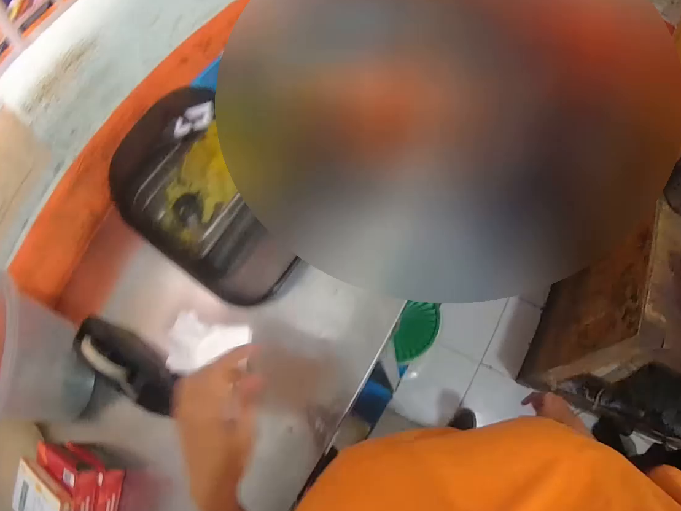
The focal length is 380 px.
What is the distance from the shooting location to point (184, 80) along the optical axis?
2.492ft

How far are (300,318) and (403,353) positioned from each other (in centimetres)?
50.2

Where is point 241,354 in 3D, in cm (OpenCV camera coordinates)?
(-8.8, 8.5, 31.4)

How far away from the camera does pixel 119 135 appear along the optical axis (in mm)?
672

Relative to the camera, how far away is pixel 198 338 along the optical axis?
1.777ft

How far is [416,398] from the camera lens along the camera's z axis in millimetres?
1217

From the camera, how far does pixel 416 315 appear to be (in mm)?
982

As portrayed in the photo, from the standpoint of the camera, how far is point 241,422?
0.920 ft

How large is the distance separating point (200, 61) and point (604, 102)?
3.169ft

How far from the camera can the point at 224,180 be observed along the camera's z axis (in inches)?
25.81

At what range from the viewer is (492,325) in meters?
1.27

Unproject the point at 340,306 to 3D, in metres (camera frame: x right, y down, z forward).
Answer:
(0.000, 0.077, 0.561)

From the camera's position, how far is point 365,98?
66.6cm

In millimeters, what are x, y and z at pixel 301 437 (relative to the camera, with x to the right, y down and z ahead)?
(-57, 256, 486)

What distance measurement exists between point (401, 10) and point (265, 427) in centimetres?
76.3

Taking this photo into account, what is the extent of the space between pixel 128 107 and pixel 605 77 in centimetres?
106.6
